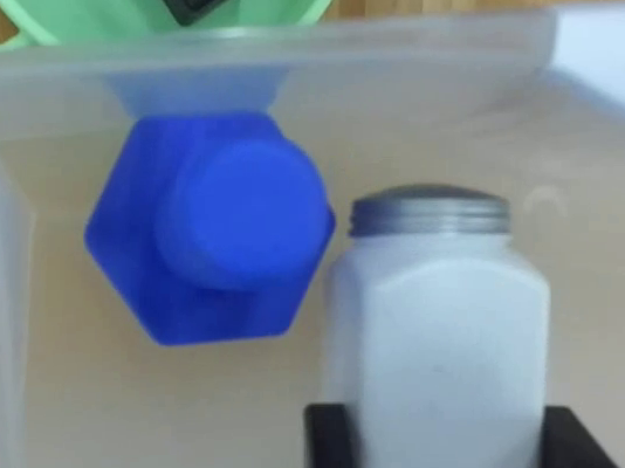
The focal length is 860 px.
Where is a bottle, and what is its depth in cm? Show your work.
Location: (437, 338)
Edges: (324, 364), (544, 375)
Apparent size = sqrt((544 - 324)^2 + (375 - 364)^2) = 220 px
True size ≈ 4.1 cm
Depth = focal length * true size / apparent size = 860 * 4.1 / 220 = 16.0 cm
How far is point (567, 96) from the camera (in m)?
0.126
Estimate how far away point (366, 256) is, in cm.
15.7
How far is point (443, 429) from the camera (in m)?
0.155
